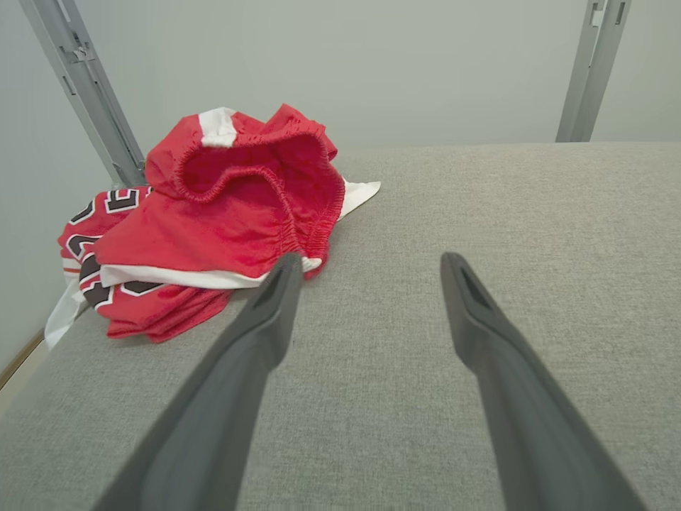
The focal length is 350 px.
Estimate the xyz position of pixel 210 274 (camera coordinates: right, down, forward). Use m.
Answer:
(-0.095, 0.014, 0.261)

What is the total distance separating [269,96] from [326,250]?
0.567 m

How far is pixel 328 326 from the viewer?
0.241 metres

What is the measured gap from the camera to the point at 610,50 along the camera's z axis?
59.1cm

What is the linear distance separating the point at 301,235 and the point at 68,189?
613mm

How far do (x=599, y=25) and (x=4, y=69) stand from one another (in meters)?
1.003

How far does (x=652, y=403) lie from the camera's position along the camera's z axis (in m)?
0.175

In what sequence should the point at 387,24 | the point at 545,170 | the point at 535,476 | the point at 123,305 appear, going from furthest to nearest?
1. the point at 387,24
2. the point at 545,170
3. the point at 123,305
4. the point at 535,476

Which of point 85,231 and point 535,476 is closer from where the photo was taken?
point 535,476

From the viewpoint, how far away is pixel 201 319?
0.262 metres

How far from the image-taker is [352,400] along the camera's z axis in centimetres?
20.3

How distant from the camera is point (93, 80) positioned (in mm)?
728

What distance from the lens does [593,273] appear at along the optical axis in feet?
0.785

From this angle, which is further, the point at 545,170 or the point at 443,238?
the point at 545,170

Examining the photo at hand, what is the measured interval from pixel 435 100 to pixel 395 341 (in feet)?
2.038

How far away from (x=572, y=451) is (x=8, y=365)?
2.383 ft

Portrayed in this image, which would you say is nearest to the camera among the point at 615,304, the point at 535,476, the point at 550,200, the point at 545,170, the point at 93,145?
the point at 535,476

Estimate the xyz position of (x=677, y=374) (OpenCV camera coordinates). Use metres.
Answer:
(0.192, 0.068, 0.181)

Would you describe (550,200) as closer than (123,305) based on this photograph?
No

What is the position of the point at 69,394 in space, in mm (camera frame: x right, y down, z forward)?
(-184, 94, 241)

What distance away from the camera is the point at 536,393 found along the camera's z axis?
2.43 inches

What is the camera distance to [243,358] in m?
0.071

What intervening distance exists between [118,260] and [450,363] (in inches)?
9.46
